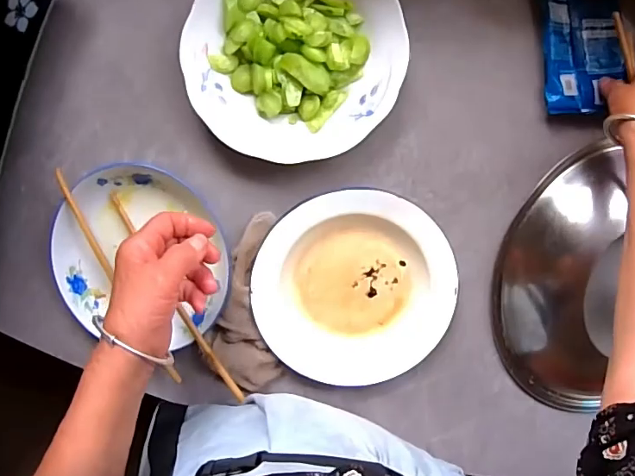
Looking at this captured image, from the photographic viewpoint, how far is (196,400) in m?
0.562

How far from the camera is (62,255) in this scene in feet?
1.620

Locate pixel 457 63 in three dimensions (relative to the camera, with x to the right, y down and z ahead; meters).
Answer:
(0.133, -0.169, 0.485)

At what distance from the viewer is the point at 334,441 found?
0.410 m

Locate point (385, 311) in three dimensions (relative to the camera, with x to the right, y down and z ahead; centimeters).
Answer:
(6.8, 7.4, 53.1)

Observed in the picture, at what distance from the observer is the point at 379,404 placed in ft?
1.828

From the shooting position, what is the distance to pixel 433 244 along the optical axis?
0.496 metres

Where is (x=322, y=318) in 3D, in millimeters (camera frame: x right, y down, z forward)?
(4, 79, 527)

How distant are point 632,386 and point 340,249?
0.298m

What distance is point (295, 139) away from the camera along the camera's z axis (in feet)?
1.526

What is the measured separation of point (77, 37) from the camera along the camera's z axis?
0.474 metres

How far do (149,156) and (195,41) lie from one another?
0.402 feet

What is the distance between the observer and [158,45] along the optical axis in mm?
478

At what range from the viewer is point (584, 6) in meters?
0.457

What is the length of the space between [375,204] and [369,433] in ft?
0.686

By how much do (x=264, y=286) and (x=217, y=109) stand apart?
0.551 ft
